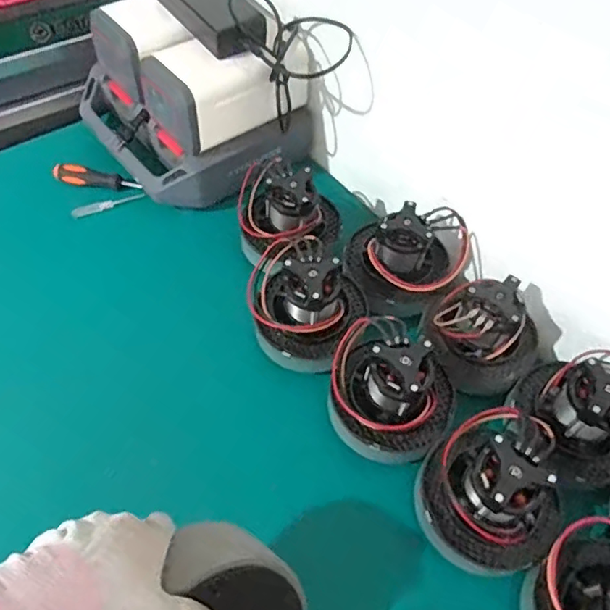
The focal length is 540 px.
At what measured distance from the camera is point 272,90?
0.70 m

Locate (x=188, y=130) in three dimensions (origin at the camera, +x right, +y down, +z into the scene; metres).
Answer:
(-0.141, -0.212, 0.662)

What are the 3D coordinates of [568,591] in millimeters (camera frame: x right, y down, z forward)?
(222, 241, 458)

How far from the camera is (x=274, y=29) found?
68.7 cm

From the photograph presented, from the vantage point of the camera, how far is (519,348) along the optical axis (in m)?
0.60

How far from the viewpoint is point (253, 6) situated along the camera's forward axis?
2.207ft

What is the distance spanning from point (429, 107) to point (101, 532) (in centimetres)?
59.9

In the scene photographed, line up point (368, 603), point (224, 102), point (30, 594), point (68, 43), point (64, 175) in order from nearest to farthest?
point (30, 594)
point (368, 603)
point (224, 102)
point (64, 175)
point (68, 43)

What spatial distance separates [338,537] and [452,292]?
1.021ft

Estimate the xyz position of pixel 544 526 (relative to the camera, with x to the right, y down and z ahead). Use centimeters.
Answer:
(21.6, 20.0, 49.2)

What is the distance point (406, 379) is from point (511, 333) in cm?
15.1

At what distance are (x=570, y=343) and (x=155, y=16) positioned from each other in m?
0.67

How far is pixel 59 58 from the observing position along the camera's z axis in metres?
0.84

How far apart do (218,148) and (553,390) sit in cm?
49.1

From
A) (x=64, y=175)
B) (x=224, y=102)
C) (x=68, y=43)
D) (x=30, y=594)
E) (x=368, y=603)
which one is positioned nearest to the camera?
(x=30, y=594)

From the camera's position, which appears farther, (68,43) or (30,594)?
(68,43)

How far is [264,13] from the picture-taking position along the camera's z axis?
0.68m

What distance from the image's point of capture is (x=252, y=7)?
671 mm

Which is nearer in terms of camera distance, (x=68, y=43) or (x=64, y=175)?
(x=64, y=175)

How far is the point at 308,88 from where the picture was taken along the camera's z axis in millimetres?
745

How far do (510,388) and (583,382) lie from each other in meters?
0.08

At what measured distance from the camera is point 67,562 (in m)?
0.31

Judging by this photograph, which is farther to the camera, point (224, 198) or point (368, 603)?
point (224, 198)
